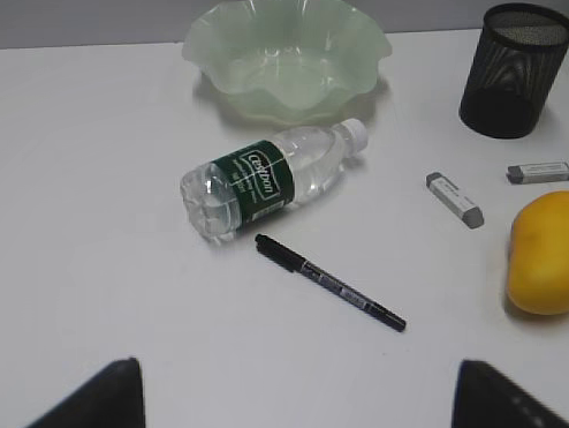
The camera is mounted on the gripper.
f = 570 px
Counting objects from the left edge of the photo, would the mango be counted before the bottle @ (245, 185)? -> no
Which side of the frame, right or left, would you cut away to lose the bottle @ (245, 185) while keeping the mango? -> left
